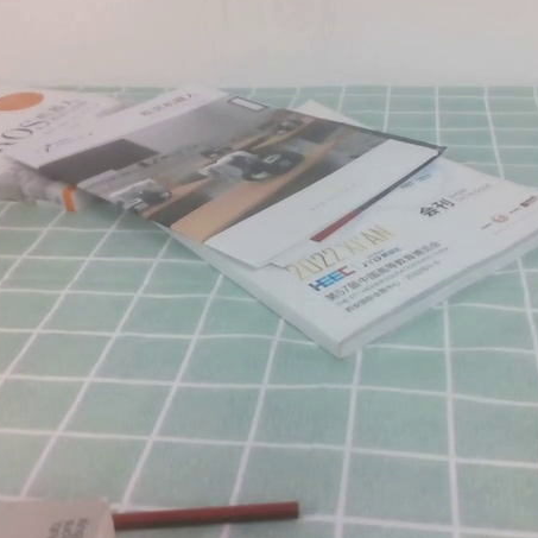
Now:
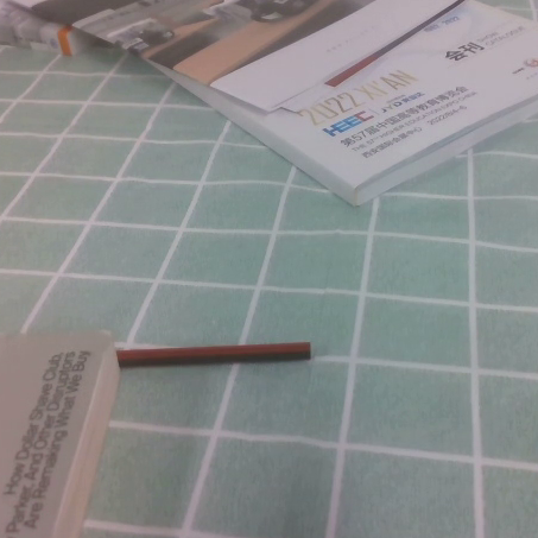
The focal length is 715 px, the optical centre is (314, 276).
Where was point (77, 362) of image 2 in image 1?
[76, 531]
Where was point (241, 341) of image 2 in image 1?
[232, 500]
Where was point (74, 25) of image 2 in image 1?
[78, 185]
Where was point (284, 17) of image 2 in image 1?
[272, 176]
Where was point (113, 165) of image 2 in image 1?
[112, 320]
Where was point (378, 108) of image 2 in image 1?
[359, 263]
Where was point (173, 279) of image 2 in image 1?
[168, 436]
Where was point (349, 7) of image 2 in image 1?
[331, 166]
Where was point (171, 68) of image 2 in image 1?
[168, 227]
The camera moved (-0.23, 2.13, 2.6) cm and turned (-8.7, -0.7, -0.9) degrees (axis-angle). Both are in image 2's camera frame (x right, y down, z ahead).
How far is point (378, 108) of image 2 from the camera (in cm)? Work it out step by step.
Same point in image 1: (359, 263)
Lens distortion: small
With the camera's turn undone = (359, 263) rotated by (8.7, 0.7, 0.9) degrees = (370, 154)
Shift in y = 154 - 108 = 46 px
Pixels from centre = 154 - 276 = -122 px
Depth = (focal length * move down - pixels from centre * move ahead) / shift = (715 * 2.13 - (-122) * 2.6) / 46 = (1522.95 - (-317.2)) / 46 = 1840.15 / 46 = 40.0 cm
